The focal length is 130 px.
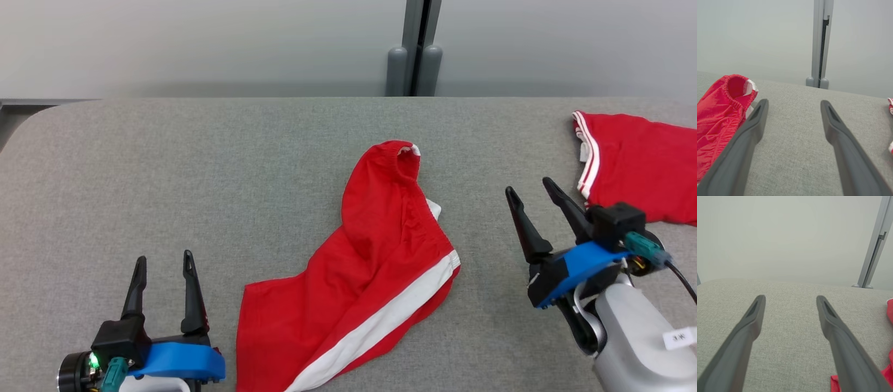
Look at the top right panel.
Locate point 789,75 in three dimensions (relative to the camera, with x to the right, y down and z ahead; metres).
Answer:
(-0.029, -0.117, 0.672)

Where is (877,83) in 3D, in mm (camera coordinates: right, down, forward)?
(347, -61, 550)

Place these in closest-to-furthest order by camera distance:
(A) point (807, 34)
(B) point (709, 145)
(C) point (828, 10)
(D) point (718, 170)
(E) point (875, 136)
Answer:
1. (D) point (718, 170)
2. (B) point (709, 145)
3. (E) point (875, 136)
4. (C) point (828, 10)
5. (A) point (807, 34)

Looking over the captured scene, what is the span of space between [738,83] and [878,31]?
1.613 feet

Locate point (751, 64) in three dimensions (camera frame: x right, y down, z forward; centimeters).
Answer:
(-24.0, -18.3, 72.0)

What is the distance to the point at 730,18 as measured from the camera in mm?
602

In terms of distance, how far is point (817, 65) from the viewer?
59.8cm

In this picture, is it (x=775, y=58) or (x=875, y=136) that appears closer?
(x=875, y=136)

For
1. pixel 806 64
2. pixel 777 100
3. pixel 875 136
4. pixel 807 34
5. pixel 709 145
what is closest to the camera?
pixel 709 145

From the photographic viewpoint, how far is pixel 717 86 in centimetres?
22.2

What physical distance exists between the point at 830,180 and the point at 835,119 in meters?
0.117

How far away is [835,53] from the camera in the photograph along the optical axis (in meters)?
0.539

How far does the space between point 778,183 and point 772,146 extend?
54 mm

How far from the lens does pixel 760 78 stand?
753mm

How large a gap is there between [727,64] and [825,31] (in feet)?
1.939

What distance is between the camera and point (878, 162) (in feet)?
0.591

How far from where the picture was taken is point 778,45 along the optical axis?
1.966ft

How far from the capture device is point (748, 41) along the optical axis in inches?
25.34

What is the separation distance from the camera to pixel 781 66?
0.659 metres

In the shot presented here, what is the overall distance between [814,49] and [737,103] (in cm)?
44.7

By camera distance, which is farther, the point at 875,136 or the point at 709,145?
the point at 875,136

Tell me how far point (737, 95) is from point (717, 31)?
0.647 m

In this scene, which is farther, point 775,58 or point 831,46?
point 775,58
